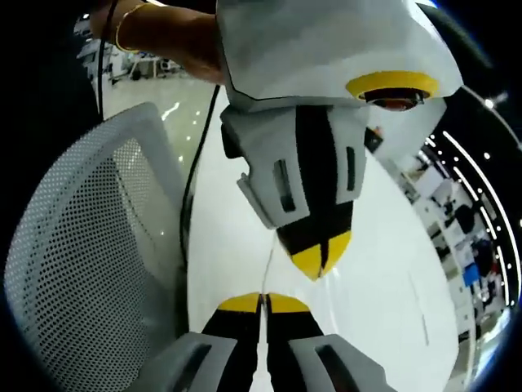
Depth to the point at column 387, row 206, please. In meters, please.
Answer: It's about 0.59 m away.
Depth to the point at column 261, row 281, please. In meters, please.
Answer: It's about 0.22 m away.
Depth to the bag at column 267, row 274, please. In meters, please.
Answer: It's about 0.23 m away.
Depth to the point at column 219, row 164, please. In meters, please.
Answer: It's about 0.35 m away.
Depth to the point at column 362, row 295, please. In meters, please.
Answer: It's about 0.26 m away.
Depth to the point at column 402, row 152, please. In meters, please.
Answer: It's about 1.81 m away.
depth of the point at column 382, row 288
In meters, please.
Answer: Around 0.28 m.
